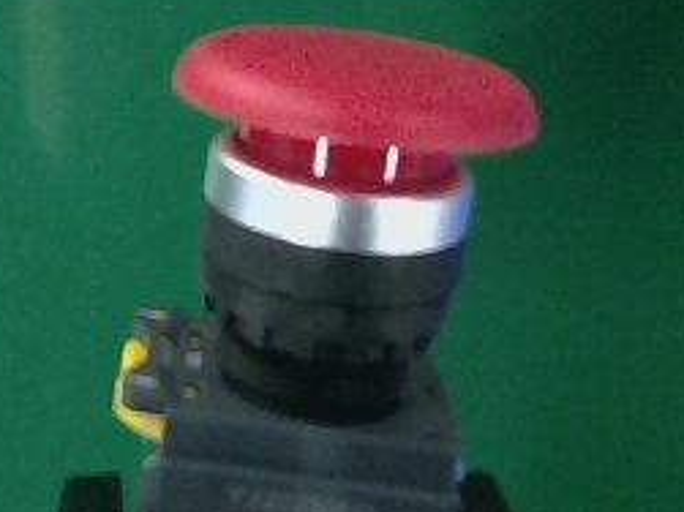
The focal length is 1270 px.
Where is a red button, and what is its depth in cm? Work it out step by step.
Pixel: (355, 93)
Endpoints: (175, 68), (535, 113)
Span in pixels = √((535 - 175)² + (113 - 68)²) = 363 px
Actual span ≈ 4.2 cm
Distance from the camera = focal length × actual span / span in pixels = 1270 × 4.2 / 363 = 14.7 cm
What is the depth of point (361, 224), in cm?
13.8
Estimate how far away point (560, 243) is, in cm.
26.7
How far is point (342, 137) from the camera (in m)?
0.138
